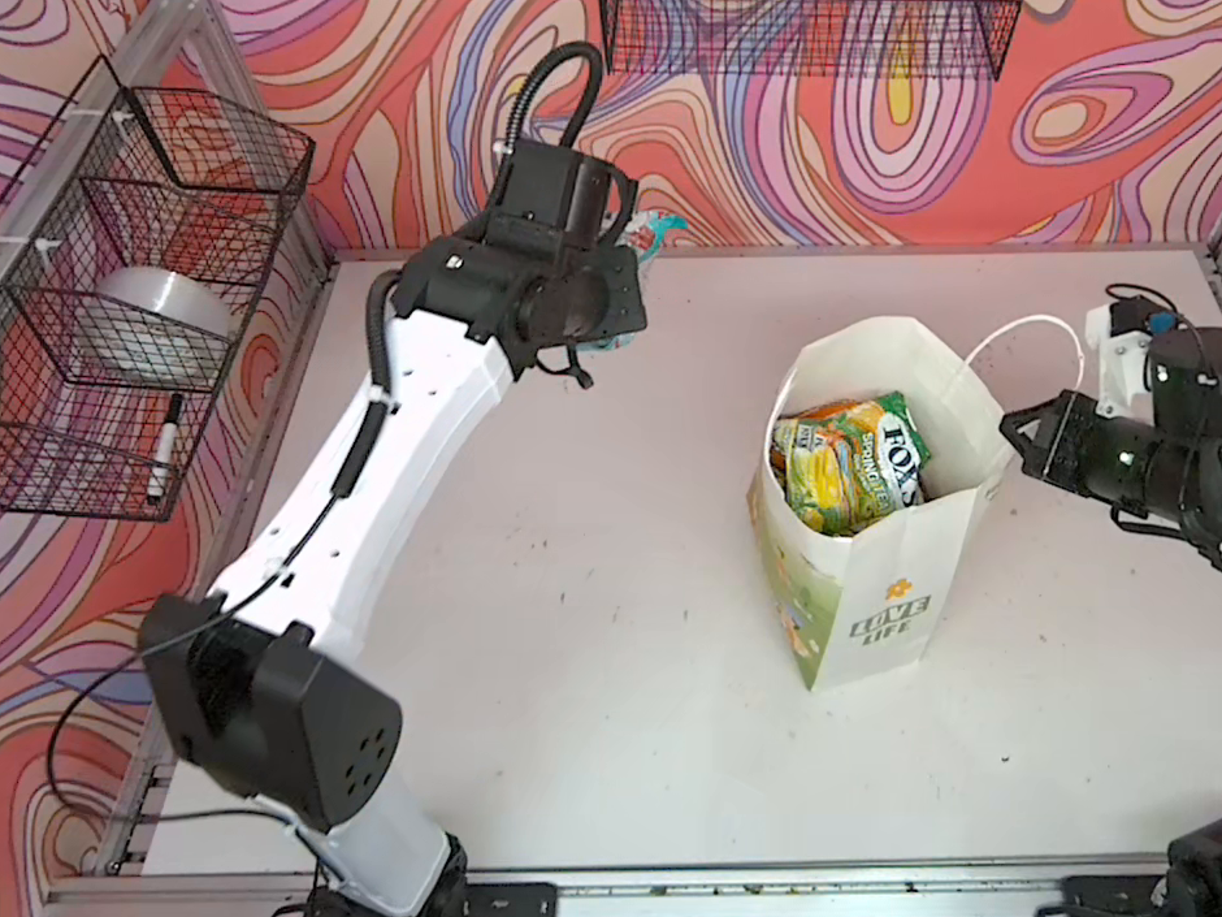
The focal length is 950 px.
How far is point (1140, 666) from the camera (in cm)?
90.6
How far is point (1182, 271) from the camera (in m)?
1.241
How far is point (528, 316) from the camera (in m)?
0.541
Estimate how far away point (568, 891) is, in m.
0.779
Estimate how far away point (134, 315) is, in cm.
70.3
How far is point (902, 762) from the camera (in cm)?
84.1
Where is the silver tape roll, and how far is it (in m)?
(170, 301), 0.746 m
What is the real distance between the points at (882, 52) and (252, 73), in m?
0.702
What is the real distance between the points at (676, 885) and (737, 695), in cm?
16.2
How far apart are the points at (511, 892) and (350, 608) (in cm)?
43.5
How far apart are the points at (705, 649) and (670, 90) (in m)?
0.619
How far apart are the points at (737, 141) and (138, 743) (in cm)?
87.6
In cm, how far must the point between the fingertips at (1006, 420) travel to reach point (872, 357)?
12.7
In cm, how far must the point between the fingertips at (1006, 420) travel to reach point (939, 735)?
30.4
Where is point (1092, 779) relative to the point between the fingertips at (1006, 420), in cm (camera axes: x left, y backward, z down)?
-9.2, -6.1, 31.6
